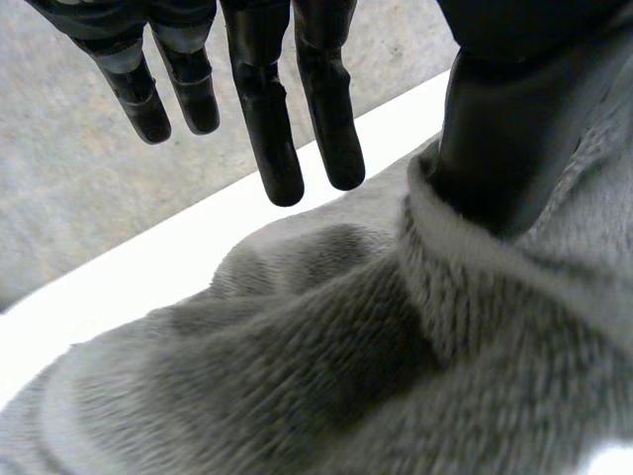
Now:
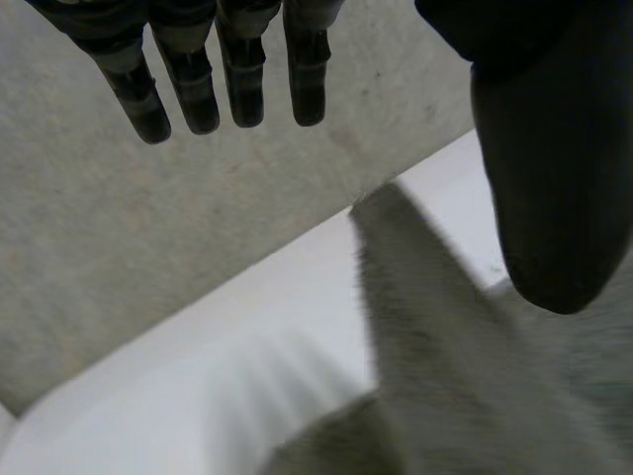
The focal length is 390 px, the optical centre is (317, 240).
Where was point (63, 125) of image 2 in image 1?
[26, 51]
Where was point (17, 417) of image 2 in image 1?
[1, 312]
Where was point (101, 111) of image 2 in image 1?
[62, 39]
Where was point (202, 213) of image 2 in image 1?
[163, 143]
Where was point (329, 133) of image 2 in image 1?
[290, 69]
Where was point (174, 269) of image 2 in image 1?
[138, 194]
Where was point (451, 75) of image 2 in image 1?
[420, 18]
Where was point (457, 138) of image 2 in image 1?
[421, 82]
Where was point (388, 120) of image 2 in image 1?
[351, 60]
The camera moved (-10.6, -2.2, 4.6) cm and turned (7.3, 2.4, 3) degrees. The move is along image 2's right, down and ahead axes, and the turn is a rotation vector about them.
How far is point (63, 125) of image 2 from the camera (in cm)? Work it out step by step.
In image 1: (26, 51)
Lens distortion: small
With the camera's turn undone = (26, 51) rotated by (-7.3, -2.4, -3) degrees = (7, 119)
Disparity in x = 7 − 63 = -56 px
Pixels from centre = 7 − 317 = -310 px
Depth = (focal length × move right − pixels from centre × move ahead) / disparity = (390 × (-10.6) − (-310) × 4.6) / (-56) = (-4134 − (-1426)) / (-56) = -2708 / (-56) = 48.4 cm
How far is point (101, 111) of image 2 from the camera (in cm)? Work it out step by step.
In image 1: (62, 39)
Lens distortion: small
With the camera's turn undone = (62, 39) rotated by (-7.3, -2.4, -3) degrees = (44, 107)
Disparity in x = 44 − 101 = -57 px
Pixels from centre = 44 − 317 = -273 px
Depth = (focal length × move right − pixels from centre × move ahead) / disparity = (390 × (-10.6) − (-273) × 4.6) / (-57) = (-4134 − (-1255.8)) / (-57) = -2878.2 / (-57) = 50.5 cm
